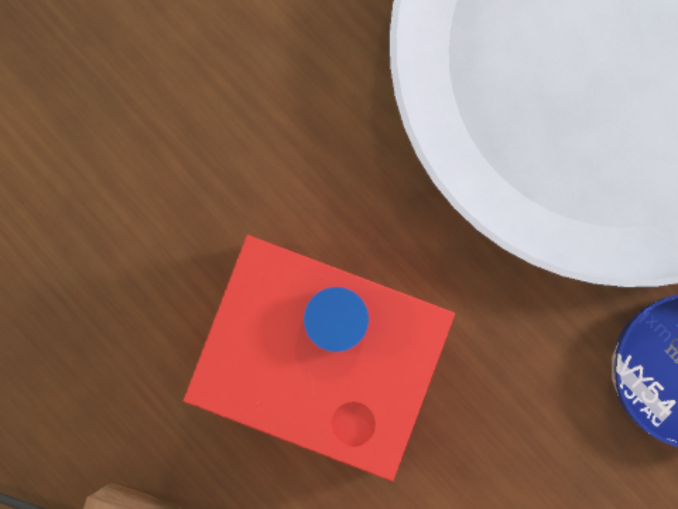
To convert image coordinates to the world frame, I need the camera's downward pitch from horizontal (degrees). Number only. 86
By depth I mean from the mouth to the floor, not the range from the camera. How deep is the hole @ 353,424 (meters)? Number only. 0.004
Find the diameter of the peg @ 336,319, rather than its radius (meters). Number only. 0.026
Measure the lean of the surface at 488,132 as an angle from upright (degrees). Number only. 90
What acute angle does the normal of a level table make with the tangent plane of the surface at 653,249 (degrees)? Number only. 64
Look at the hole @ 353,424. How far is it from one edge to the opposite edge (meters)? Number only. 0.018
